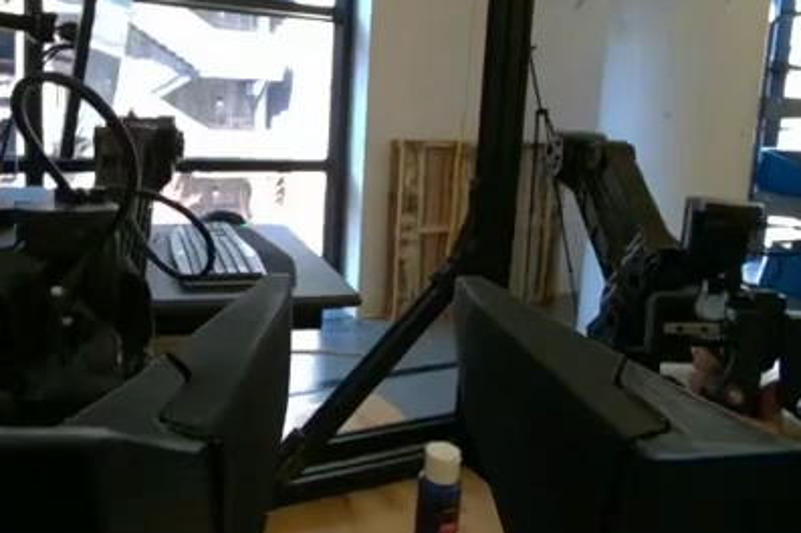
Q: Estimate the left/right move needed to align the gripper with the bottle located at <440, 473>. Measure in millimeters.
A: That's 89 millimeters right.
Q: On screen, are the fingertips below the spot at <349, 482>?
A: No.
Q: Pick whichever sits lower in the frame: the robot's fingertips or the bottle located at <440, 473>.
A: The bottle located at <440, 473> is lower in the frame.
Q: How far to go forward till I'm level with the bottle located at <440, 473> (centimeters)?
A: 30.1 centimeters forward.
